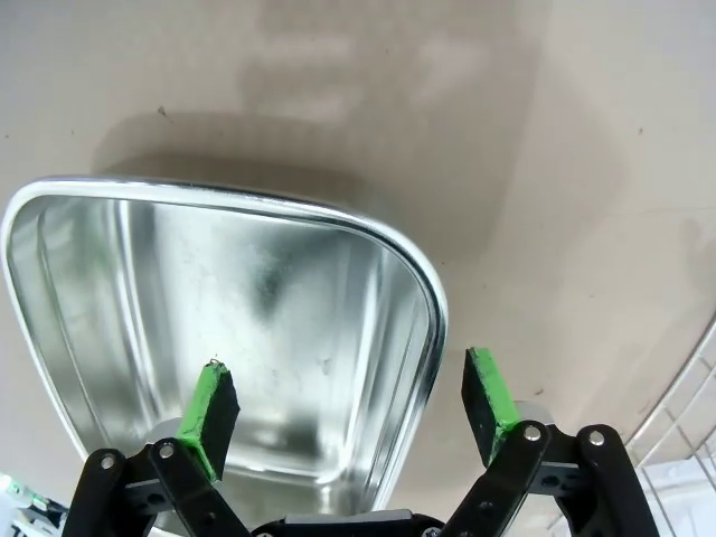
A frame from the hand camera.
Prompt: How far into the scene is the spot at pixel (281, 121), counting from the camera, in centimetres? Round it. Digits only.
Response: 12

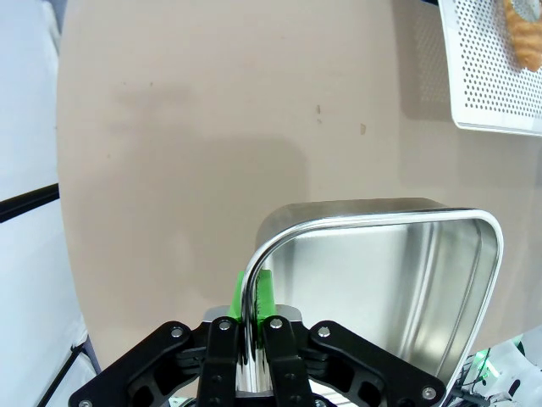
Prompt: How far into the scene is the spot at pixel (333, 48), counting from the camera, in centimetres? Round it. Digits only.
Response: 32

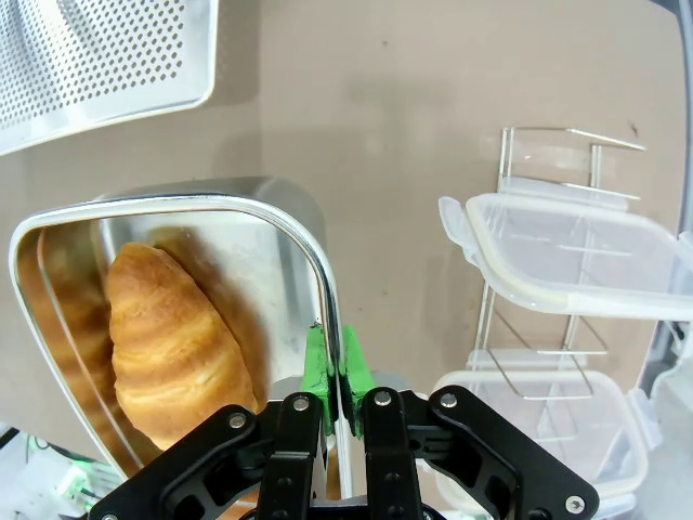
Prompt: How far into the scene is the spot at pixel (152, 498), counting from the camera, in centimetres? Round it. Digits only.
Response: 7

